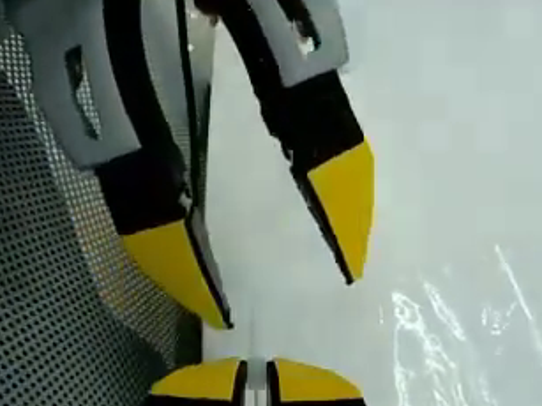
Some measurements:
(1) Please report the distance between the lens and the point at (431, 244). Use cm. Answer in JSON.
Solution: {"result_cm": 22.4}
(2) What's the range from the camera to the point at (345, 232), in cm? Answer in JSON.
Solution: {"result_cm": 11.5}
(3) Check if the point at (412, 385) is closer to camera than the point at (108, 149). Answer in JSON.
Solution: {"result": false}
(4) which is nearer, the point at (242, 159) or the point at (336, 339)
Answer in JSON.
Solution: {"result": "point at (336, 339)"}
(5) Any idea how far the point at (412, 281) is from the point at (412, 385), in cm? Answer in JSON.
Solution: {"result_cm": 6.3}
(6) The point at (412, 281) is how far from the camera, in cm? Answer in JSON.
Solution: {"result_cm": 20.8}
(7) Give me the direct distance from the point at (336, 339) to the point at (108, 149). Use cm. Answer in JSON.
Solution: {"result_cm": 14.6}
